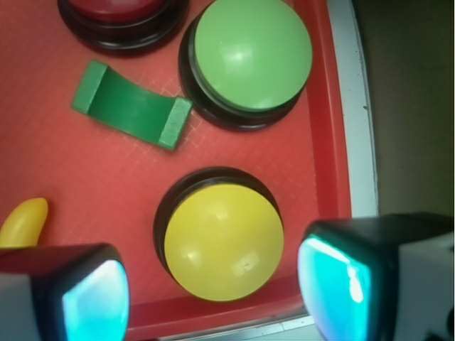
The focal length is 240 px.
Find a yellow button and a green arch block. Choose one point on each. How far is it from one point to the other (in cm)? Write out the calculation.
Yellow button: at (222, 241), depth: about 13.2 cm
Green arch block: at (131, 106), depth: about 14.3 cm
Offset across the image: about 9.8 cm
Depth offset = 14.3 - 13.2 = 1.1 cm
Total distance = sqrt(offset across the image^2 + depth offset^2) = sqrt(9.8^2 + 1.1^2) = 9.9 cm
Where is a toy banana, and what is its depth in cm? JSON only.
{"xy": [25, 220], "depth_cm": 13.6}
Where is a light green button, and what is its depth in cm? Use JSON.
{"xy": [252, 55], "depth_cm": 12.8}
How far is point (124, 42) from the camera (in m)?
0.14
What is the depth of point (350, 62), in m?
0.18
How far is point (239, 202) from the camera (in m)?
0.13
